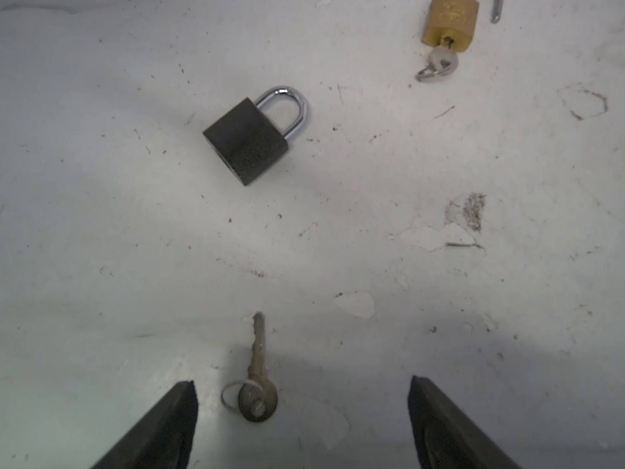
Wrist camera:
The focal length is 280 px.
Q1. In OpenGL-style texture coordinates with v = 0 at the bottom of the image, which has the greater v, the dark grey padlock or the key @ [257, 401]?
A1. the dark grey padlock

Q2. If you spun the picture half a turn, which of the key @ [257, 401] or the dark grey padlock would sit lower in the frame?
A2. the dark grey padlock

